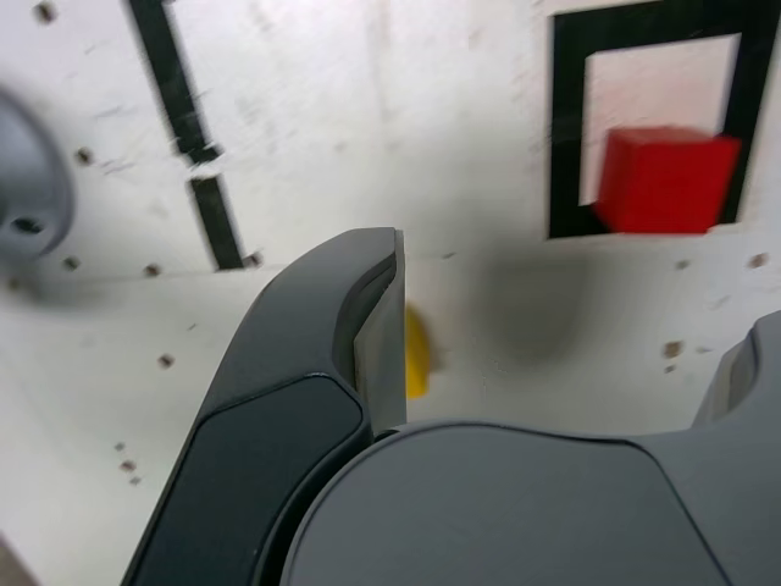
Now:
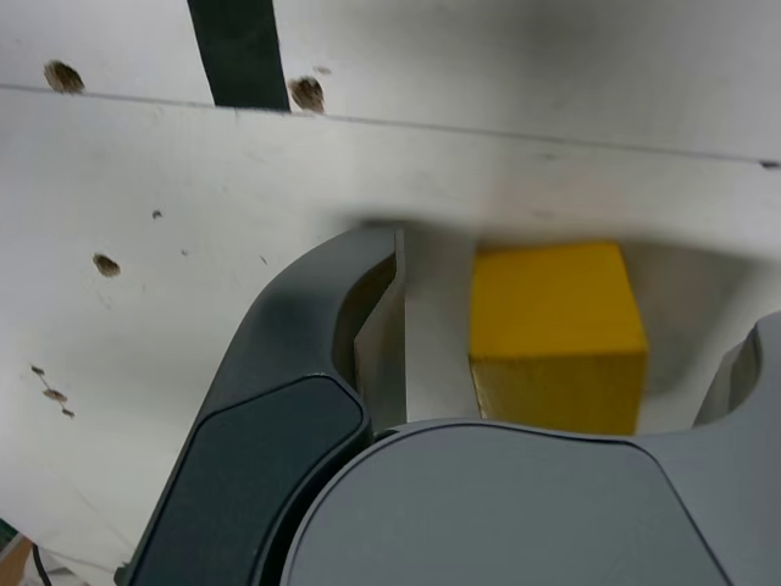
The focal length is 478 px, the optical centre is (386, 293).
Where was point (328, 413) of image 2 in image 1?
on the gripper
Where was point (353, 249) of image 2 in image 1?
on the gripper
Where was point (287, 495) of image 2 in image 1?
on the gripper
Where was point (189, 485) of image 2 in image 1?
on the gripper
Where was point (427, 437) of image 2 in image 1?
on the gripper
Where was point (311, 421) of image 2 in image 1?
on the gripper
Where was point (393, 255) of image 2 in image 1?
on the gripper
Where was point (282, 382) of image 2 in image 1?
on the gripper
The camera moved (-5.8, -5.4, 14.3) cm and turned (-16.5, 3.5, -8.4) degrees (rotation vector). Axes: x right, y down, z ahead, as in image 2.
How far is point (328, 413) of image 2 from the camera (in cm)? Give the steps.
Match in image 1: it moves with the camera, so can't triangulate
Estimated depth ~ 7.0 cm
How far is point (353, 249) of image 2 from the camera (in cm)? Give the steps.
Match in image 1: it moves with the camera, so can't triangulate
Estimated depth ~ 10.7 cm
